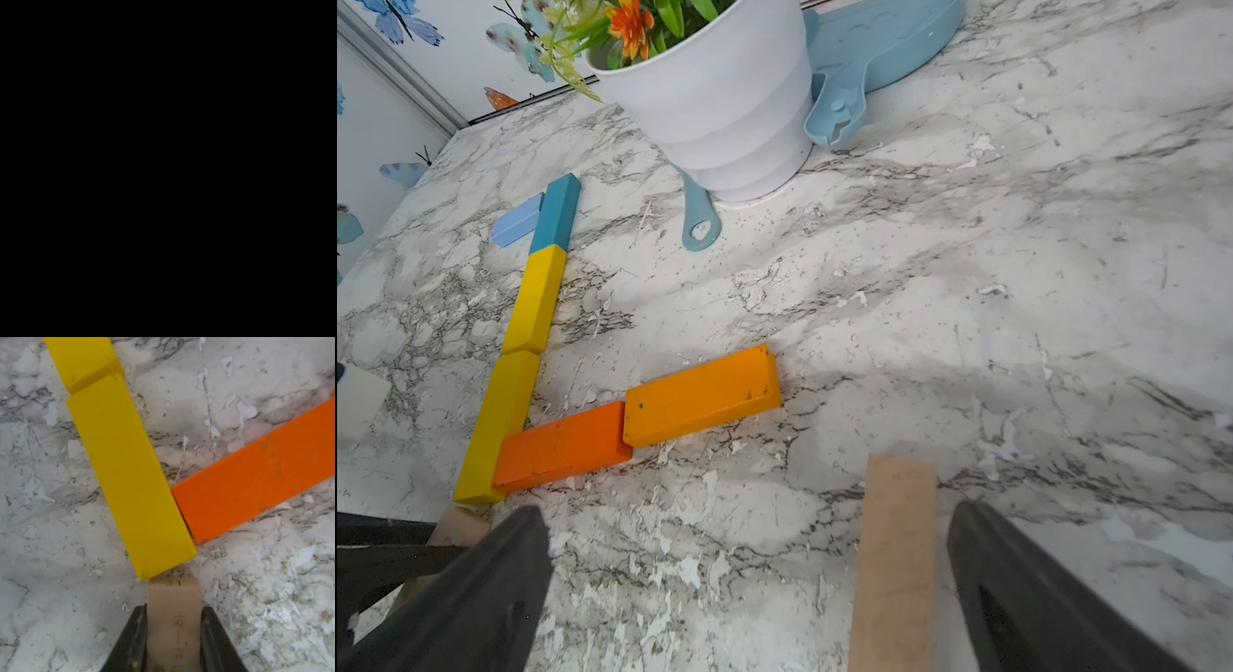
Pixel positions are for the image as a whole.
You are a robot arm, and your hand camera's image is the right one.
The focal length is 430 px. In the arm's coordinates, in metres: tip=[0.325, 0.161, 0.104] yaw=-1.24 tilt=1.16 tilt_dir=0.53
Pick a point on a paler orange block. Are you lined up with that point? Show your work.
Paler orange block: pixel (700, 395)
Where the gripper would land if lowered straight down: (843, 581)
Error right in the picture ≈ -0.061 m
Error up in the picture ≈ 0.076 m
Picture right, in the arm's axes = (cos(yaw), sin(yaw)) = (cos(-1.24), sin(-1.24)) = (0.325, -0.946)
Picture up, in the arm's axes = (-sin(yaw), cos(yaw)) = (0.946, 0.325)
Move = error right × picture right + error up × picture up = -0.061 × (0.325, -0.946) + 0.076 × (0.946, 0.325) = (0.052, 0.082) m
Goal = tip + move = (0.325, 0.161) + (0.052, 0.082) = (0.377, 0.243) m
Length of the move = √(0.052² + 0.082²) = 0.097 m
Lined up (within 0.02 m)? 0.097 ≥ 0.02, so no
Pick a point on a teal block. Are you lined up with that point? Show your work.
Teal block: pixel (555, 212)
Where the gripper would land if lowered straight down: (843, 581)
Error right in the picture ≈ -0.221 m
Error up in the picture ≈ 0.267 m
Picture right, in the arm's axes = (cos(yaw), sin(yaw)) = (cos(-1.24), sin(-1.24)) = (0.325, -0.946)
Picture up, in the arm's axes = (-sin(yaw), cos(yaw)) = (0.946, 0.325)
Move = error right × picture right + error up × picture up = -0.221 × (0.325, -0.946) + 0.267 × (0.946, 0.325) = (0.181, 0.296) m
Goal = tip + move = (0.325, 0.161) + (0.181, 0.296) = (0.506, 0.457) m
Length of the move = √(0.181² + 0.296²) = 0.347 m
Lined up (within 0.02 m)? 0.347 ≥ 0.02, so no
